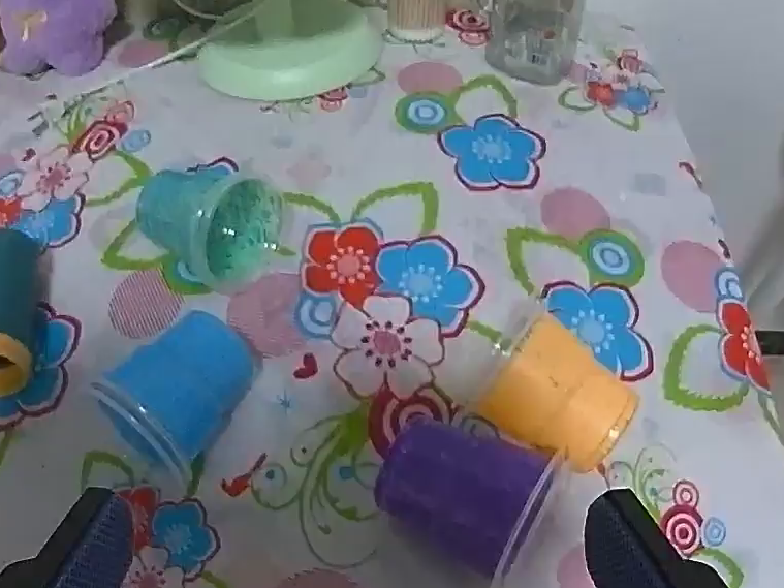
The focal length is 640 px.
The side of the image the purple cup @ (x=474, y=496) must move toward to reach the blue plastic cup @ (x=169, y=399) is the left.
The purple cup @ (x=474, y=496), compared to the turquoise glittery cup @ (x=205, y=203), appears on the right side in the image.
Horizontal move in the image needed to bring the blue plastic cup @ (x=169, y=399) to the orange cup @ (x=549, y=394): right.
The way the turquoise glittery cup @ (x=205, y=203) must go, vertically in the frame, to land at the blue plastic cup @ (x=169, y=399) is down.
